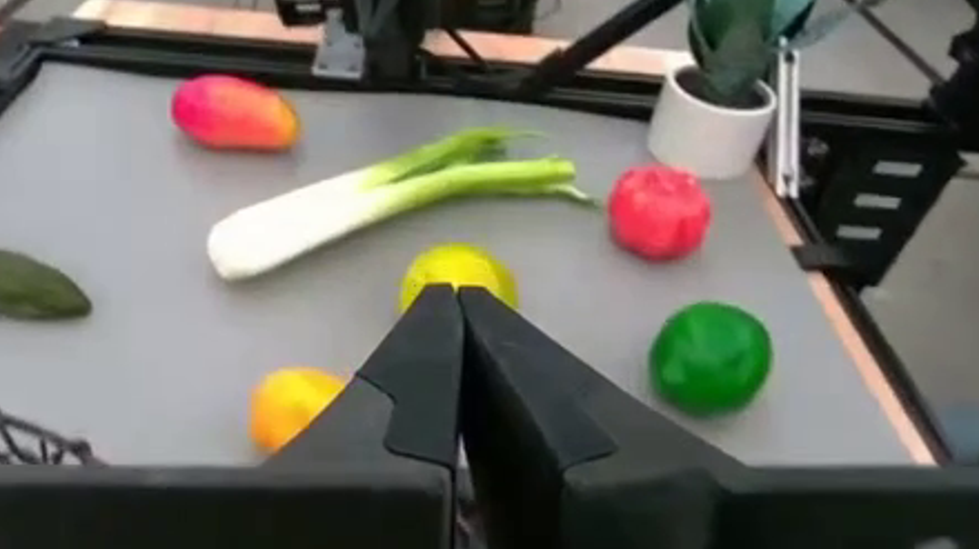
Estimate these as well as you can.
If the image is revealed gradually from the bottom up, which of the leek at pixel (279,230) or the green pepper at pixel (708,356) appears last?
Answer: the leek
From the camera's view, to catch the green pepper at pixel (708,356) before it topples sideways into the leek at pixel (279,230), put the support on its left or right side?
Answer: left
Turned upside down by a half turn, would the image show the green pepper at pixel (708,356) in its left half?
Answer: yes
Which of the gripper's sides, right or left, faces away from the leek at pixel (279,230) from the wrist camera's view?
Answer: right
